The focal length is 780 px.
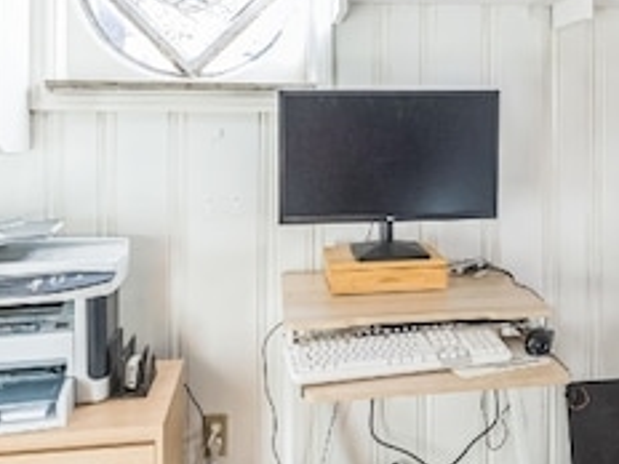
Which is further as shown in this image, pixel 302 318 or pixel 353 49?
pixel 353 49

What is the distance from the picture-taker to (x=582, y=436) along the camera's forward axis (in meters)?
2.34

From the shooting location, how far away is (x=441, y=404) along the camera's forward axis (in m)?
2.38

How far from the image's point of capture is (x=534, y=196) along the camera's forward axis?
7.43ft

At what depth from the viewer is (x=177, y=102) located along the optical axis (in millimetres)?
2137

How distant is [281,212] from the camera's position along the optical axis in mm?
2010

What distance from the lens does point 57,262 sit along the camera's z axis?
193 cm

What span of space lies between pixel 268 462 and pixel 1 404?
2.62 feet

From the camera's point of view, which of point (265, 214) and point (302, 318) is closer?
point (302, 318)

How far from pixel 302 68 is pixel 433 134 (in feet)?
1.55

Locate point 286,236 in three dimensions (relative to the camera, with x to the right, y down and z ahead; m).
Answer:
(-0.05, 0.00, 2.26)

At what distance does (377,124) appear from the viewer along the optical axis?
1995 mm

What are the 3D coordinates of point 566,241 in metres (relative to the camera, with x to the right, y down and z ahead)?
(0.78, 0.03, 2.29)

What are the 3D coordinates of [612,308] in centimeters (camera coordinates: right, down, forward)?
(93, 23, 233)

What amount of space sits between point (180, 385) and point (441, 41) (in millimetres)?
1158

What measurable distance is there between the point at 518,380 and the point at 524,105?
860mm

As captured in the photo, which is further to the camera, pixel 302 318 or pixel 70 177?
pixel 70 177

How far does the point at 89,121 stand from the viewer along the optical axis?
7.17 feet

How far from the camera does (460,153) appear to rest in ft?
6.63

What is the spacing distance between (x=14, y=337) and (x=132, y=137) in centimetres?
59

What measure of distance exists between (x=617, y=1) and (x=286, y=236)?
114 centimetres
